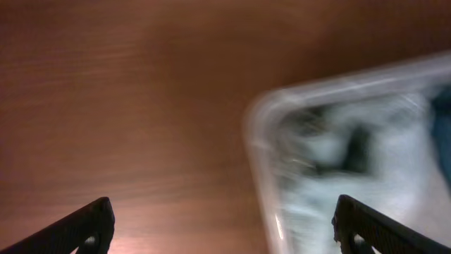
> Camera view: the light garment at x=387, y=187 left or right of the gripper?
Right.
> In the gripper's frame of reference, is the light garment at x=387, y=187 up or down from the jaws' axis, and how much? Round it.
13 cm down.
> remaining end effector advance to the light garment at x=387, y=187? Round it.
16 cm.
